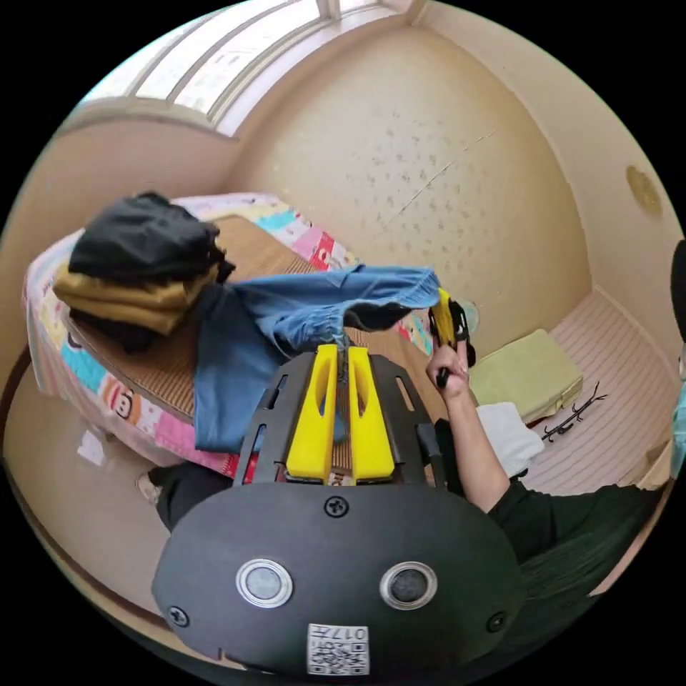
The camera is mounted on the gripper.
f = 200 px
| camera depth of the point at <262, 227> | 0.79 meters. |
| measured depth of the point at <389, 244> | 1.47 meters. |
| farther one between the point at <193, 421> and the point at <306, 194> | The point at <306, 194>. |
| the point at <494, 368> distance from viewpoint | 1.94 meters. |
| farther object (the point at <481, 206> | the point at <520, 333>) | The point at <520, 333>. |
